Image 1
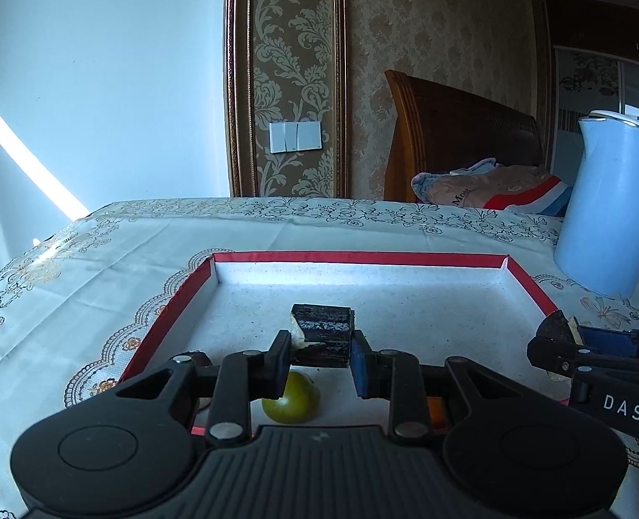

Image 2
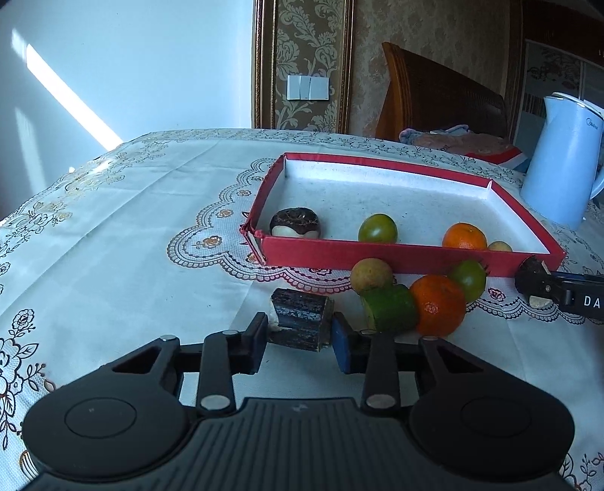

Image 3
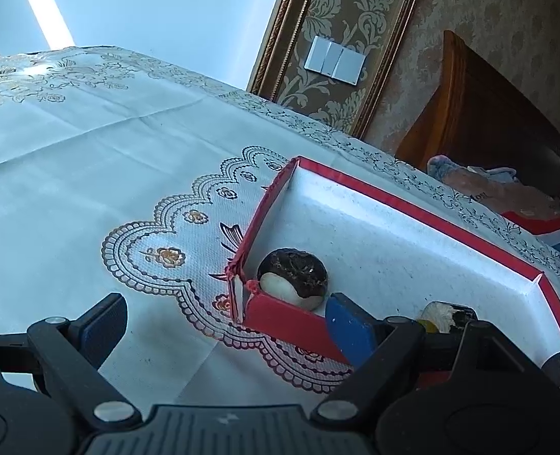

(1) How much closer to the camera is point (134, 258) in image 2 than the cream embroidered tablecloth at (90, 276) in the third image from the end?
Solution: 11.1 cm.
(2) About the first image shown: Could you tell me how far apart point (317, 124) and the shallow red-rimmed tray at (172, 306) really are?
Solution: Roughly 83.3 cm.
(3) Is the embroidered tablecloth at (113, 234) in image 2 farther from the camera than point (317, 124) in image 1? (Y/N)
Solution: N.
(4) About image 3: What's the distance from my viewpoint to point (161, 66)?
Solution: Roughly 61.8 cm.
